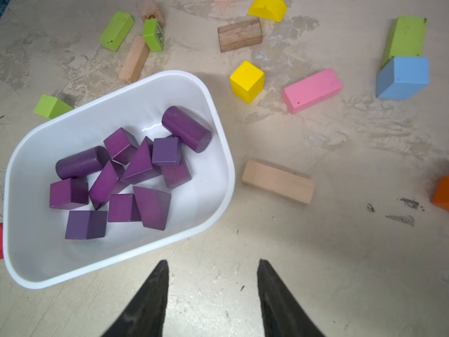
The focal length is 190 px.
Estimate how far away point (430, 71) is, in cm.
22.5
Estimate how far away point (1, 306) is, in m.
0.251
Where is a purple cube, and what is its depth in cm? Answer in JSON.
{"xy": [86, 222], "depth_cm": 22.4}
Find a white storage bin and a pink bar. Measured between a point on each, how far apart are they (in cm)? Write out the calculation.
White storage bin: at (45, 259), depth ≈ 21.6 cm
Pink bar: at (318, 87), depth ≈ 22.8 cm
Difference across the image ≈ 37.0 cm
Depth difference = 22.8 − 21.6 = 1.2 cm
Straight-line distance = √(difference across the image² + depth difference²) = √(37.0² + 1.2²) = 37.0 cm
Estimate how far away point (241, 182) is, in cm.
23.3
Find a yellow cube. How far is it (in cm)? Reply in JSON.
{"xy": [247, 77], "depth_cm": 23.2}
